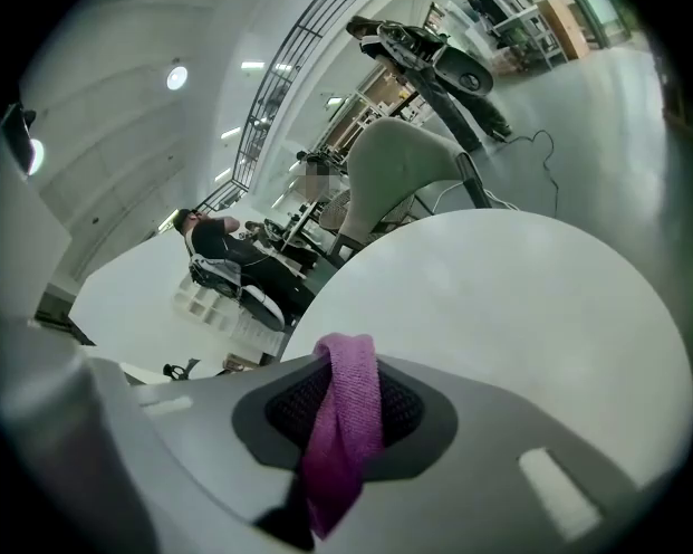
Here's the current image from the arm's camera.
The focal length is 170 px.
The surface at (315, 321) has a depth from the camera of 30.0 cm.
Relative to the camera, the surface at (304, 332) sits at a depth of 30.9 cm.
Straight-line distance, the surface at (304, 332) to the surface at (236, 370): 234.7 cm.
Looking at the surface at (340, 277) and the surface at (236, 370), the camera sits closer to the surface at (340, 277).
